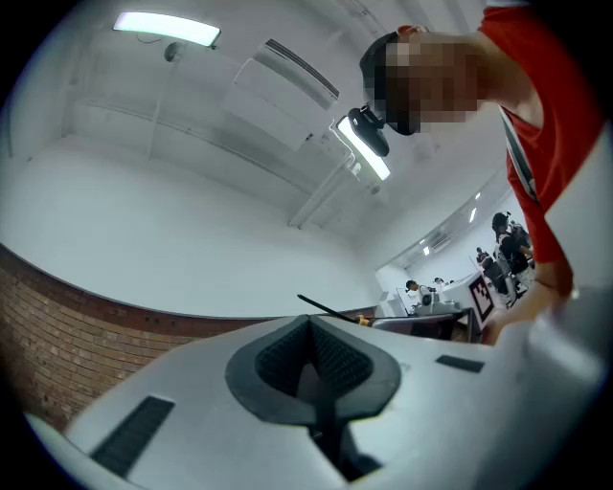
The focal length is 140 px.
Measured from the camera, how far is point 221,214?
151.7cm

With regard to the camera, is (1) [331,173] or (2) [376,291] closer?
(1) [331,173]

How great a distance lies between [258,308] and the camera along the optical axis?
117.7 cm

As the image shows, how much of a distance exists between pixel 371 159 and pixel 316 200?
1.018 metres

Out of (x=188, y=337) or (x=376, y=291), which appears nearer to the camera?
(x=188, y=337)

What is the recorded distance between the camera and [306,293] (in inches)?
65.99

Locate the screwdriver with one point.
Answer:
(328,309)

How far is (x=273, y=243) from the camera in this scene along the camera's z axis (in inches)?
72.04

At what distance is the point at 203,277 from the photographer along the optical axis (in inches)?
40.02

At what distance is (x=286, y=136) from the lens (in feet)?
4.216

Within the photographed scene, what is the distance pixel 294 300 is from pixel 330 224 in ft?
6.637

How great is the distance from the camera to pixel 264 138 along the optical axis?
1.667m

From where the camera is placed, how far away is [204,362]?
0.147 feet

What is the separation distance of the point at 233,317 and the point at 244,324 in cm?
19.0

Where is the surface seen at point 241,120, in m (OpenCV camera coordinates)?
(-0.820, -1.581, 1.401)

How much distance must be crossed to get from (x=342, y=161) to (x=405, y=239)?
2152 mm

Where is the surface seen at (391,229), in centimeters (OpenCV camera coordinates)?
(193.1, -35.0, 301.3)

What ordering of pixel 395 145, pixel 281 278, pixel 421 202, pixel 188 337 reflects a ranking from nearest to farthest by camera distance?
pixel 188 337 < pixel 281 278 < pixel 395 145 < pixel 421 202
